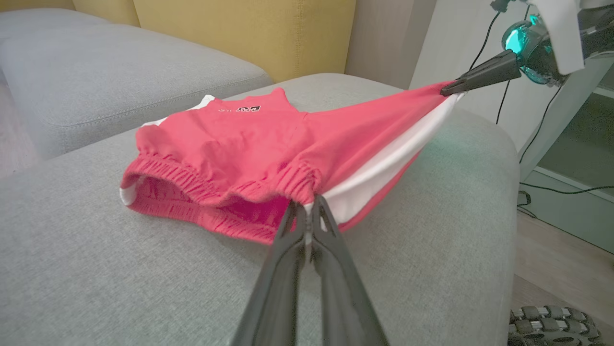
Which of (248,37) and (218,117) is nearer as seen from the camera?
(218,117)

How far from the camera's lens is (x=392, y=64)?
2.720 ft

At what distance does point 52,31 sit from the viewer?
866 millimetres

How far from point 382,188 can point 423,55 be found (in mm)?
1089

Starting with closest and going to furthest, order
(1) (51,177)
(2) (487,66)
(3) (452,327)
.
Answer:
1. (3) (452,327)
2. (1) (51,177)
3. (2) (487,66)

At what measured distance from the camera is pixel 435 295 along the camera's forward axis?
0.618 feet

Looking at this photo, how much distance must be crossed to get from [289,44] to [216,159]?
2.053 ft

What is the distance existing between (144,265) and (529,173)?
106.3cm

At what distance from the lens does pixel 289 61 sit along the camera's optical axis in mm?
718

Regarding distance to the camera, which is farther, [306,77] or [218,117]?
[306,77]

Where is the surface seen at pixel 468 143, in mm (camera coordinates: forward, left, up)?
(385, -269, 68)

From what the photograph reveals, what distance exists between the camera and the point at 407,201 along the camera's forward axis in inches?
10.09

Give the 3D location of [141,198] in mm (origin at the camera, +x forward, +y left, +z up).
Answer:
(196, 141, -12)

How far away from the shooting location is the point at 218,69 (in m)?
0.62

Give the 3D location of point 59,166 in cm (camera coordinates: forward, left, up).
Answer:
(25.2, 28.0, 2.0)

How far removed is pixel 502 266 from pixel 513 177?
0.19 m

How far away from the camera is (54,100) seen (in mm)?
443

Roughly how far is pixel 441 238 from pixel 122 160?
0.35 m

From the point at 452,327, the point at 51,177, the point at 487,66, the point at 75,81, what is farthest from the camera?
the point at 75,81

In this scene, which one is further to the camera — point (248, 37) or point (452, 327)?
point (248, 37)

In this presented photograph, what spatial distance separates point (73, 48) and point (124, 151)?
0.72 metres

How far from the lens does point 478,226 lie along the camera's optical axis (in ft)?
0.83

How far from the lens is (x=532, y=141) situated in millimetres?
814
